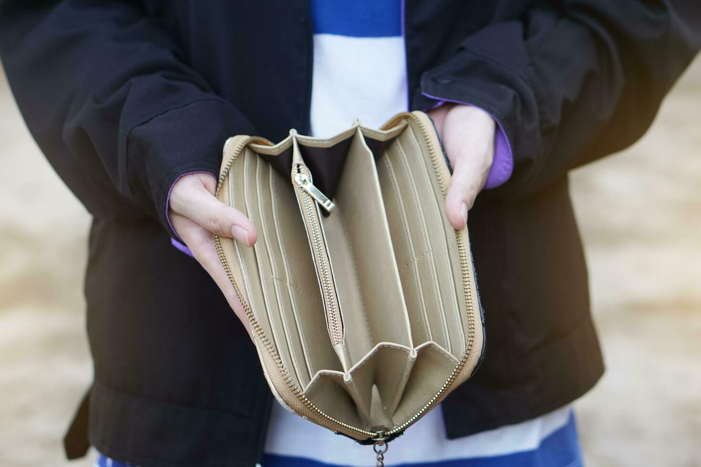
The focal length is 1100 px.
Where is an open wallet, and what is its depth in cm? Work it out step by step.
Pixel: (354, 274)
Endpoints: (317, 139), (396, 433)
Size in pixels = sqrt((396 - 317)^2 + (433 - 139)^2) = 304 px
Real size: about 19.0 cm
Depth = focal length * real size / size in pixels = 1100 * 19.0 / 304 = 68.8 cm
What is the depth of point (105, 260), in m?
0.828
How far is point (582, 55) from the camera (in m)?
0.787
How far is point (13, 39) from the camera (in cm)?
81.1
